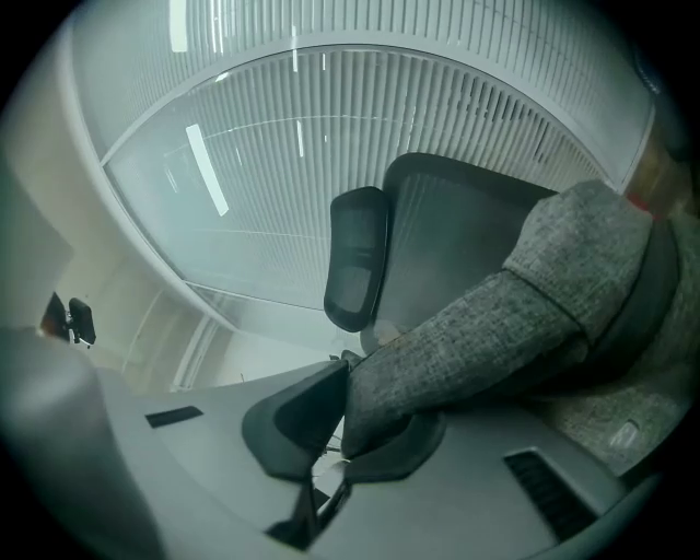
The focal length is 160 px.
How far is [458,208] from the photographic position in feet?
0.936

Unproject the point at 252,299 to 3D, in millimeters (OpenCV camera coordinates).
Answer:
(-694, 156, 1070)

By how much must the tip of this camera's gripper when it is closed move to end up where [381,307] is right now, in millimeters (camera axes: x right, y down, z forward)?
(94, 32, 341)

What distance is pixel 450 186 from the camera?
0.281m

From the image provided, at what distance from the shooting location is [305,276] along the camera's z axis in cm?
78.3

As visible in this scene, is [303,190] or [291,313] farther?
[291,313]

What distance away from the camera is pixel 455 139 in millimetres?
281

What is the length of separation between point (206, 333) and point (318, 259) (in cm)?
221.6

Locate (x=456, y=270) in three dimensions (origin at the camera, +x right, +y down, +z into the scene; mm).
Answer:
(228, -14, 317)

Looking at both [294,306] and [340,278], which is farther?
[294,306]

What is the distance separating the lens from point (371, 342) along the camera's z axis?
0.474 metres

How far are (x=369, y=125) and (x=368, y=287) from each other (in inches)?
15.90

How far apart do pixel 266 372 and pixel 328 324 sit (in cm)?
138.1

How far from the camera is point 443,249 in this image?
1.066ft

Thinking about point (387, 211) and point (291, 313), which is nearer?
point (387, 211)

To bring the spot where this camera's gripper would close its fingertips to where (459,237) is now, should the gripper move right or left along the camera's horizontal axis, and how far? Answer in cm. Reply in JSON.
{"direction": "right", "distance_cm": 23.4}

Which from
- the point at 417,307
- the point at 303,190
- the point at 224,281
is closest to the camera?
the point at 417,307

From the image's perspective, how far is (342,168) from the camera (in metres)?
0.393

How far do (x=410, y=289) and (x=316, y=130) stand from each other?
0.456 metres

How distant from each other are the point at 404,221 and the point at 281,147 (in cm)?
38.0

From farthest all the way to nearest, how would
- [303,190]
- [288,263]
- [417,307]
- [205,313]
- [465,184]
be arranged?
1. [205,313]
2. [288,263]
3. [303,190]
4. [417,307]
5. [465,184]

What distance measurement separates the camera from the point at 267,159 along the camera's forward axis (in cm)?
38.4

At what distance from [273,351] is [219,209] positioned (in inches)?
75.25

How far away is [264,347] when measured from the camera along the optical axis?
1954 mm

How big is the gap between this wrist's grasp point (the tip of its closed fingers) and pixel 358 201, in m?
0.336

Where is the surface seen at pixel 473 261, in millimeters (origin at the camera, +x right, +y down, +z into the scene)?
(255, -32, 296)

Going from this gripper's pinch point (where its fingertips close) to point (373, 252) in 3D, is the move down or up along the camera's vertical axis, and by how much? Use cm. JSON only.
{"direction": "up", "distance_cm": 11.7}
